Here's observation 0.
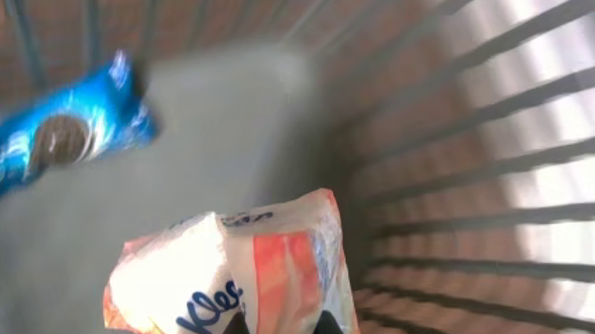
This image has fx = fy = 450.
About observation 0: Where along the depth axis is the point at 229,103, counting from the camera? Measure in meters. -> About 0.381 m.
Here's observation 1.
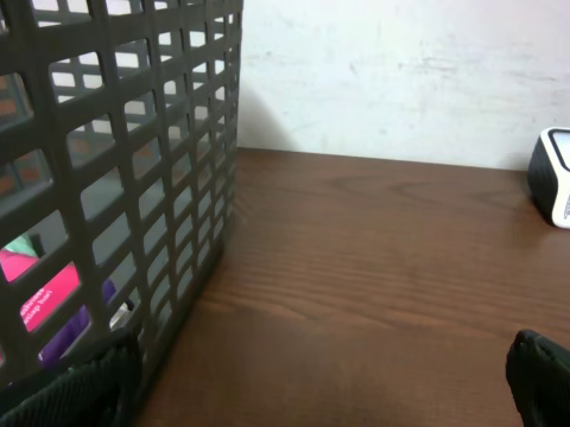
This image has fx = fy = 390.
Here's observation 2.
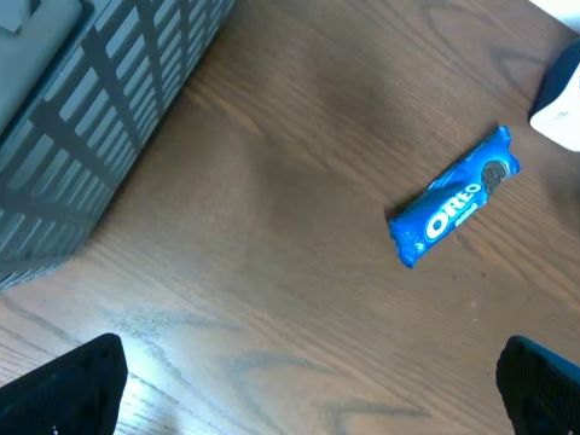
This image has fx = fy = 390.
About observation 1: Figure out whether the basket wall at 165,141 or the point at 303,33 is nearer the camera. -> That would be the basket wall at 165,141.
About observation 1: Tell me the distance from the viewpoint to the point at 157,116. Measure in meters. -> Looks like 0.193 m.
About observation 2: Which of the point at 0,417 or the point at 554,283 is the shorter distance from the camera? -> The point at 0,417 is closer to the camera.
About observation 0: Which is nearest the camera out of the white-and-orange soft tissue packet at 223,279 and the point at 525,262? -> The white-and-orange soft tissue packet at 223,279, by the look of it.
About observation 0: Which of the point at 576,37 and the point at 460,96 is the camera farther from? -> the point at 460,96
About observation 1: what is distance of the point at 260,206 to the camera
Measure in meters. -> Depth: 0.472 m.
